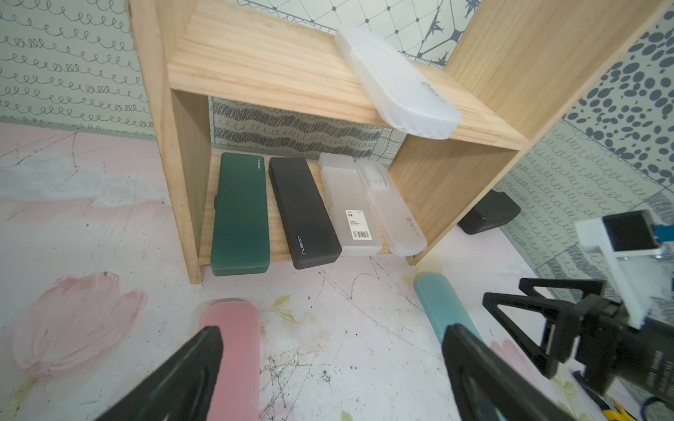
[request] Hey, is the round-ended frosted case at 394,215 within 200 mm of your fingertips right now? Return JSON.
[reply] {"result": false}
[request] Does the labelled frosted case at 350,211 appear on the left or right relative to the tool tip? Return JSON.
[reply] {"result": "right"}
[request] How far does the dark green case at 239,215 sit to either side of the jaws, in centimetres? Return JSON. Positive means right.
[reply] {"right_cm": -12.7}
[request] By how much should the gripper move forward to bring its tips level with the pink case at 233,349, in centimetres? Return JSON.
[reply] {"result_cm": 12.1}
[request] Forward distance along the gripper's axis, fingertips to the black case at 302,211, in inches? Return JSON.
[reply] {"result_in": 10.1}
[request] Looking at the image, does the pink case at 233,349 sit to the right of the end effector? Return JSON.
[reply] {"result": false}
